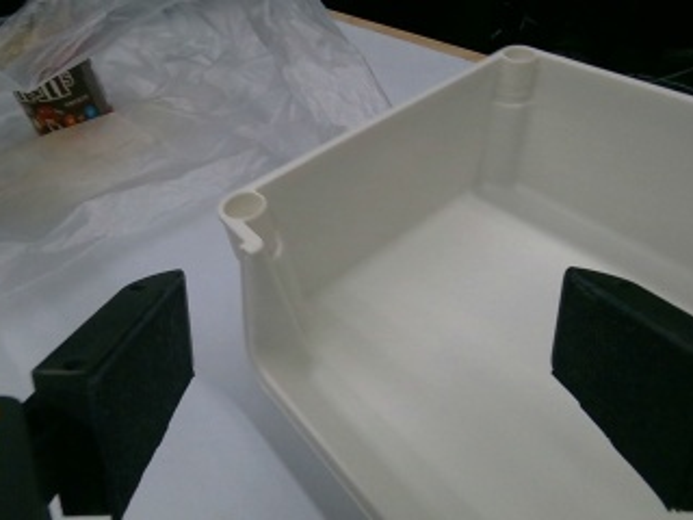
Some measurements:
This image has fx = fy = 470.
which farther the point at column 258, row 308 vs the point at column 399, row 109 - The point at column 399, row 109
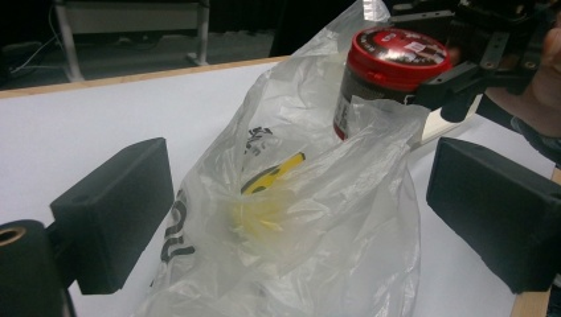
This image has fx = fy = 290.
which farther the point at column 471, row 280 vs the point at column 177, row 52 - The point at column 177, row 52
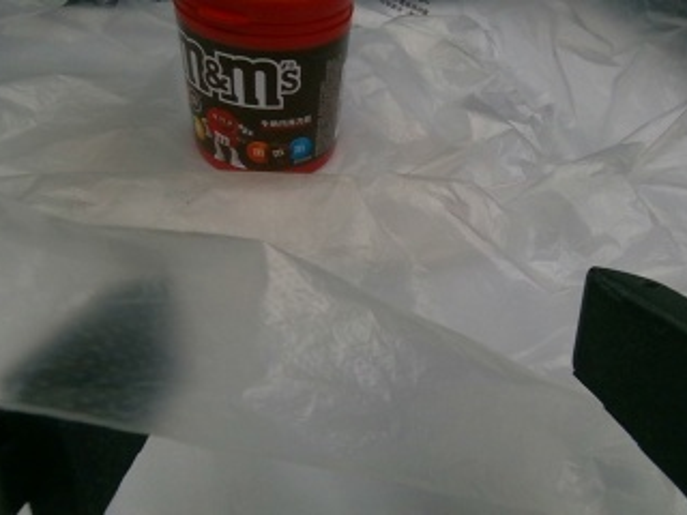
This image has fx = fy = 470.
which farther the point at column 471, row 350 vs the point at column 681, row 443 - The point at column 471, row 350
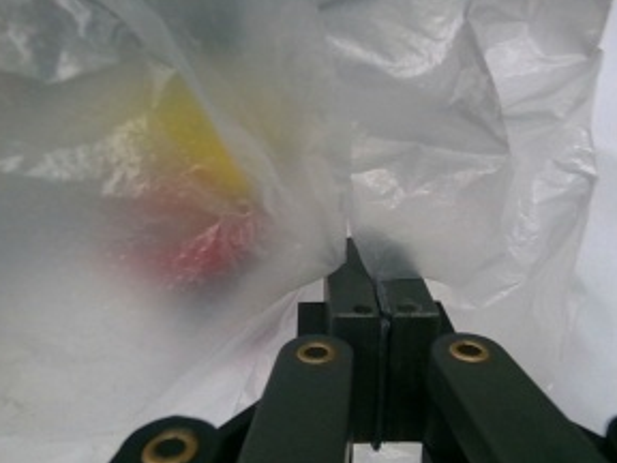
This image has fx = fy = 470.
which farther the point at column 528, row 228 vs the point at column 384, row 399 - The point at column 528, row 228
